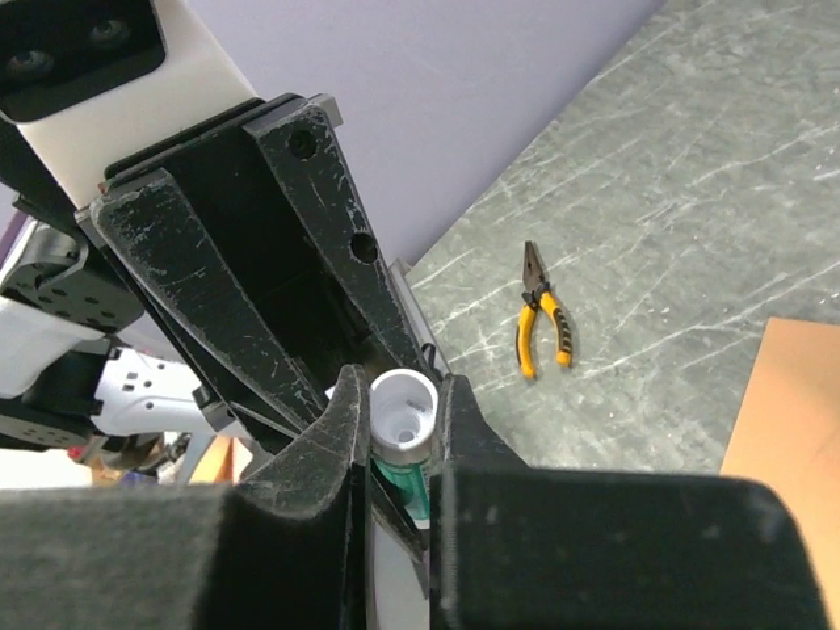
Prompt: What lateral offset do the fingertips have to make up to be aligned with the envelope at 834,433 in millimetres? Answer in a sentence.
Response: It's 265 millimetres right.

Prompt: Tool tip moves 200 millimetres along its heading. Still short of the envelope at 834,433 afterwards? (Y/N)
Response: N.

